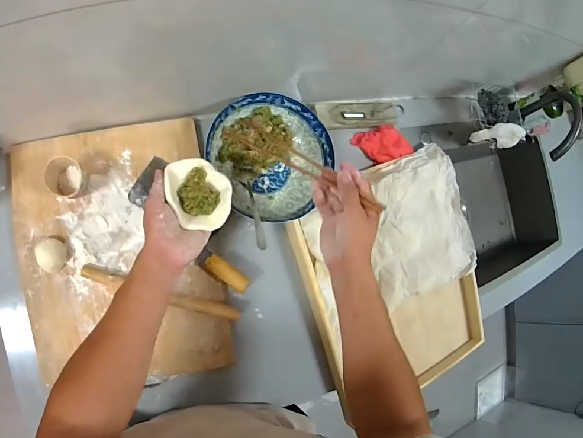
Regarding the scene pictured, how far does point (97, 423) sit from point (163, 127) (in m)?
0.499

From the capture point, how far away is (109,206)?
56.9 cm

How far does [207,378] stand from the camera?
605mm

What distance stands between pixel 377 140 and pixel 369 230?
34.9 cm

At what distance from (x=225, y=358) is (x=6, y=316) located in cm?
41.4

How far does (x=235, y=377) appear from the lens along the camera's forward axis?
626 millimetres

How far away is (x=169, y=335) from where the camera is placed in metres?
0.592

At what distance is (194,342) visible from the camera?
597mm

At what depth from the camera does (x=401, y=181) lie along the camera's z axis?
0.726 m

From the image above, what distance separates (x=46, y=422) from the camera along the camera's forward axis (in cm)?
27.1

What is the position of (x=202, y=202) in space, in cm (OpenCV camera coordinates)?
(-12.3, -2.2, 49.2)

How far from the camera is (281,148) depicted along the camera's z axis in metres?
0.650

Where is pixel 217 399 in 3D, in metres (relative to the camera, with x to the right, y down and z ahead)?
(-0.125, 0.343, 0.618)

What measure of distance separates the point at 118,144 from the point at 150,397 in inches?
18.63

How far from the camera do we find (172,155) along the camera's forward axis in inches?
24.11

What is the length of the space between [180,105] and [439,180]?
0.565 metres

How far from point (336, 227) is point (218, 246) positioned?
0.242 meters

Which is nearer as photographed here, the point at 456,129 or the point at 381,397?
the point at 381,397

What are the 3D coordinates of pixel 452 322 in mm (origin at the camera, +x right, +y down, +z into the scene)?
(397, 251, 793)
